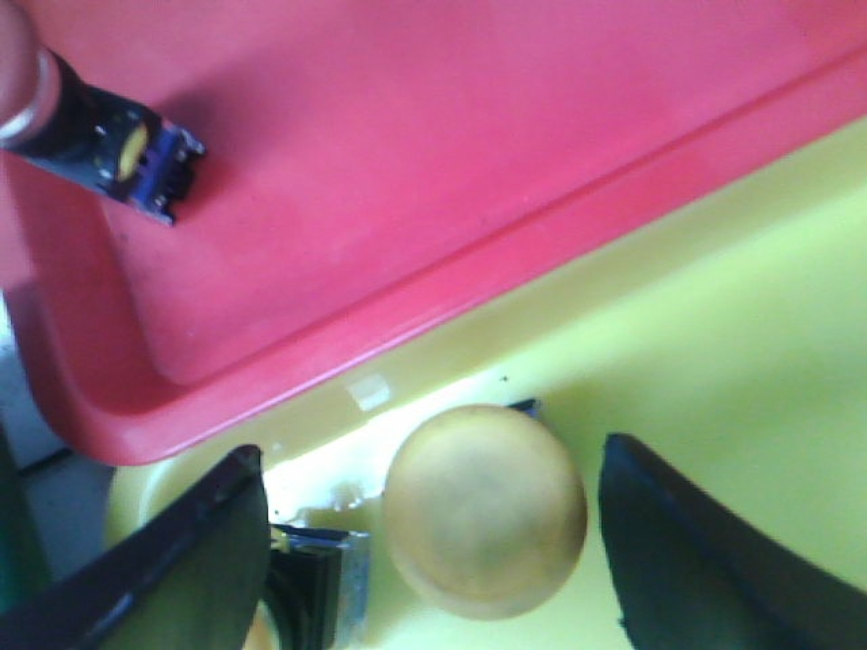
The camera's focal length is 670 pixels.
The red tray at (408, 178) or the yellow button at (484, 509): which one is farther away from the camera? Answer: That would be the red tray.
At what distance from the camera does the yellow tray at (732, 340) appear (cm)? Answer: I'd estimate 18.8 centimetres.
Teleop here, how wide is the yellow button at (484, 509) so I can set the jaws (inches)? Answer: About 1.5 inches across.
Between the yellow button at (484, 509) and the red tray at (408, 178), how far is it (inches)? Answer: It's about 4.8 inches.
